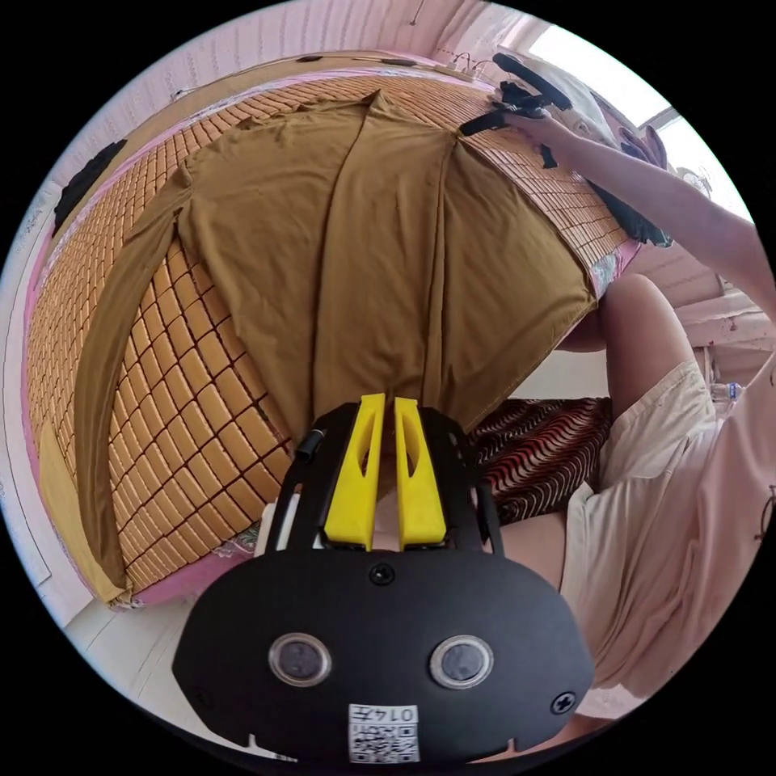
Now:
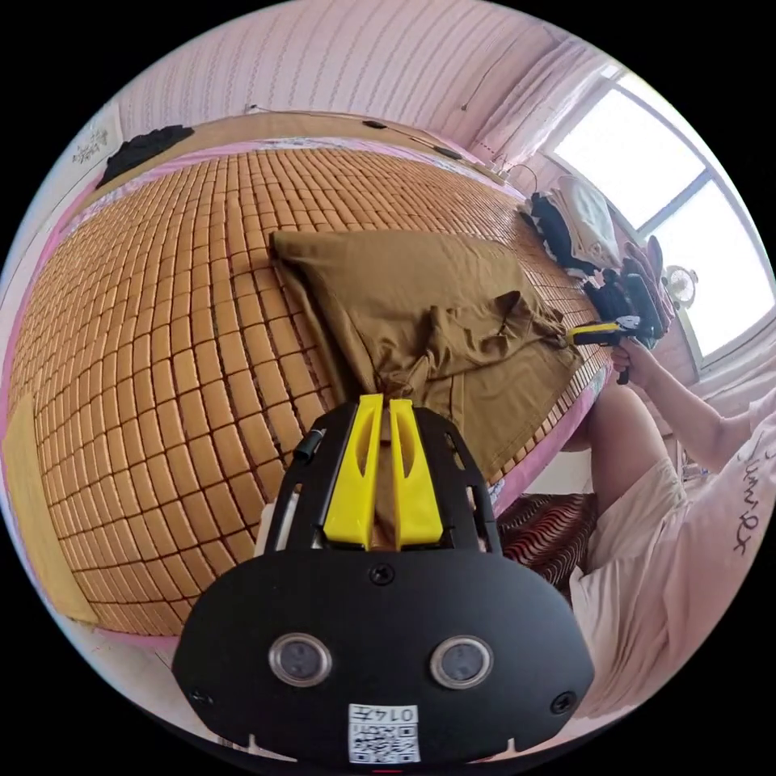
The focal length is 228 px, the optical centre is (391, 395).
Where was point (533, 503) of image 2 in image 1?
[541, 410]
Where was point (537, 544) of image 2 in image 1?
[539, 454]
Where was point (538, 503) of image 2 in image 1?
[547, 410]
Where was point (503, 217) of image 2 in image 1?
[467, 109]
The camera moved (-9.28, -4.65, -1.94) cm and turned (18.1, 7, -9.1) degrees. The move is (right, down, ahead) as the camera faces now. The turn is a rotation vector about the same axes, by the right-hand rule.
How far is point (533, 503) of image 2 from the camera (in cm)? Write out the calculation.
In image 1: (541, 410)
Lens distortion: too large to triangulate
Estimated depth: about 48.3 cm
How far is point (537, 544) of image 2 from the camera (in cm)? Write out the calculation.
In image 1: (539, 454)
Lens distortion: too large to triangulate
Estimated depth: about 32.9 cm
